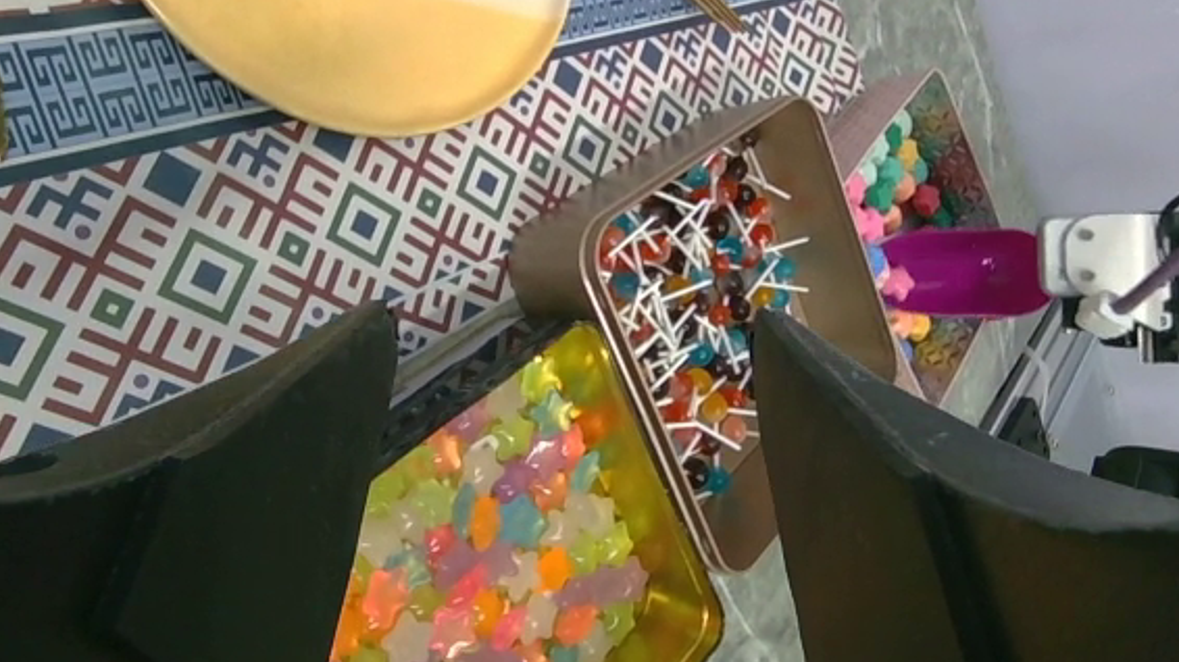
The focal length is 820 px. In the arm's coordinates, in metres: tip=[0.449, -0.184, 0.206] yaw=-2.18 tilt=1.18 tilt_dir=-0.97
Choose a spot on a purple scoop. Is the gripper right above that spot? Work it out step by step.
Purple scoop: pixel (971, 273)
Going straight down, the gripper lands at: (249, 339)
Gap right in the picture ≈ 0.426 m
Gap up in the picture ≈ 0.055 m
Picture right, in the arm's axes = (cos(yaw), sin(yaw)) = (cos(-2.18), sin(-2.18)) = (-0.572, -0.820)
Picture up, in the arm's axes = (-sin(yaw), cos(yaw)) = (0.820, -0.572)
Move = gap right × picture right + gap up × picture up = 0.426 × (-0.572, -0.820) + 0.055 × (0.820, -0.572) = (-0.199, -0.381) m
Goal = tip + move = (0.449, -0.184) + (-0.199, -0.381) = (0.250, -0.565) m
Distance to move = √((-0.199)² + (-0.381)²) = 0.430 m
Lined up (within 0.02 m)? 0.430 ≥ 0.02, so no
